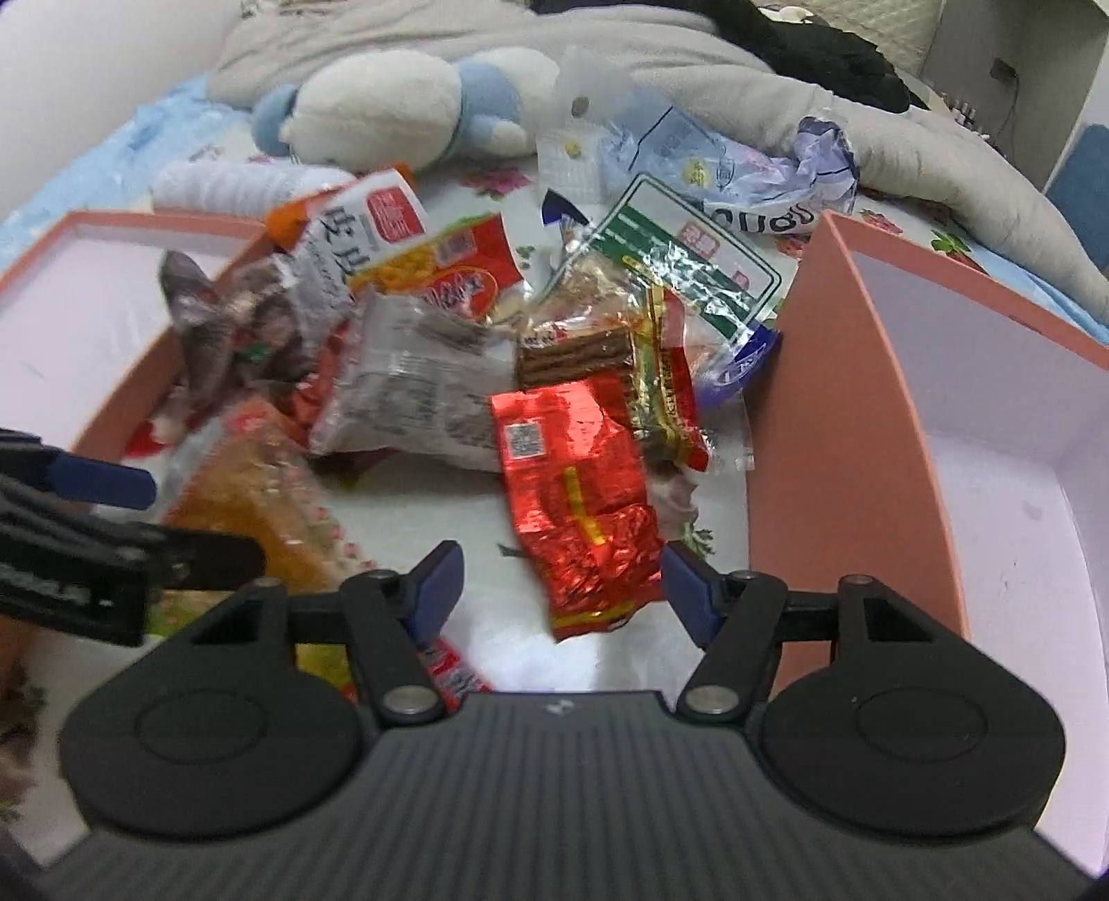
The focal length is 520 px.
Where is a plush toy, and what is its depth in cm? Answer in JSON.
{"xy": [389, 105], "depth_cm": 28.2}
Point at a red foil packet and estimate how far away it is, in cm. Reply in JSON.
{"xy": [579, 486], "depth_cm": 20.2}
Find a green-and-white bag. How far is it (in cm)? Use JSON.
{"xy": [694, 257], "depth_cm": 26.6}
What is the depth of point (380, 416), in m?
0.186
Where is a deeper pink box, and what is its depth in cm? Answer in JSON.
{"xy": [985, 486], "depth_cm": 25.1}
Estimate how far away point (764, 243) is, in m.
0.366
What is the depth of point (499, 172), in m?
0.384
